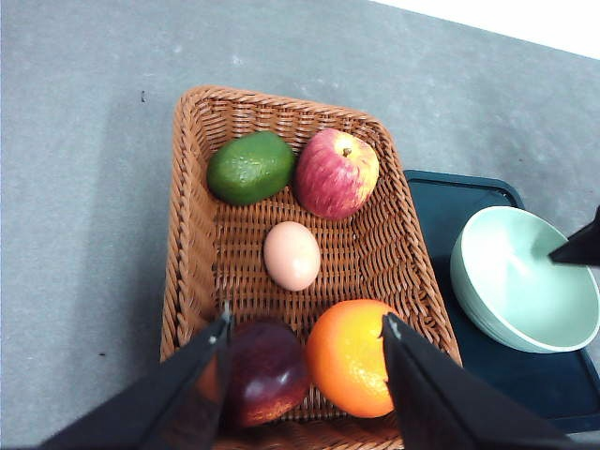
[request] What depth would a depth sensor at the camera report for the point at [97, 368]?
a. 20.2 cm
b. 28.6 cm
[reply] b. 28.6 cm
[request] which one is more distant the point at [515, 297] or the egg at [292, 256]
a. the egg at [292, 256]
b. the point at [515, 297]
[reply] b. the point at [515, 297]
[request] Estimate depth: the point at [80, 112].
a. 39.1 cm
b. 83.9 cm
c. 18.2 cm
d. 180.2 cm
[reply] a. 39.1 cm
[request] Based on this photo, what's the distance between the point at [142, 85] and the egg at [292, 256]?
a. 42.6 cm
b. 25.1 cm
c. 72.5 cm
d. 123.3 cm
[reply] b. 25.1 cm
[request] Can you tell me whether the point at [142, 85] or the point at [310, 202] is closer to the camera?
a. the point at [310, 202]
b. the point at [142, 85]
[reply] a. the point at [310, 202]
